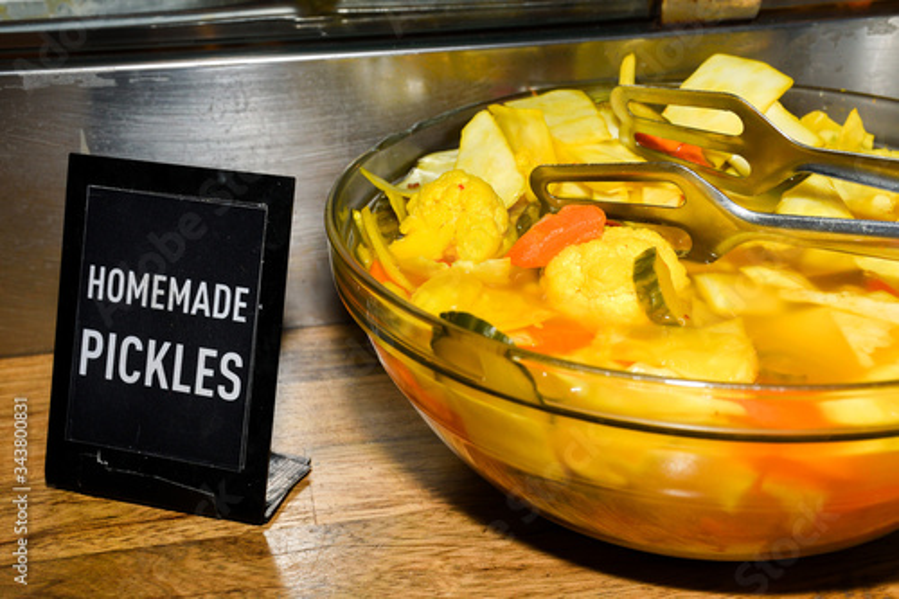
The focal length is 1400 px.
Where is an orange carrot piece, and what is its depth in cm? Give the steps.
Pixel: (558, 234)
Edges: (511, 259), (605, 213)
Apparent size = √((605 − 511)² + (259 − 213)²) = 105 px
Physical size ≈ 4.3 cm
Depth = focal length × physical size / apparent size = 1400 × 4.3 / 105 = 57.3 cm
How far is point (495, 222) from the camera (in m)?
0.589
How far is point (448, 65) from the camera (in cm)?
71.1
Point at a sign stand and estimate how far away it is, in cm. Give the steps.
Pixel: (169, 339)
Edges: (166, 166), (177, 508)
Apparent size = √((177 − 166)² + (508 − 166)²) = 342 px
Physical size ≈ 14.3 cm
Depth = focal length × physical size / apparent size = 1400 × 14.3 / 342 = 58.5 cm
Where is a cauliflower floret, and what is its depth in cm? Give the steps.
Pixel: (606, 276)
Edges: (547, 297), (673, 252)
Apparent size = √((673 − 547)² + (297 − 252)²) = 134 px
Physical size ≈ 5.2 cm
Depth = focal length × physical size / apparent size = 1400 × 5.2 / 134 = 54.3 cm
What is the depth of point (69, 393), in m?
0.596
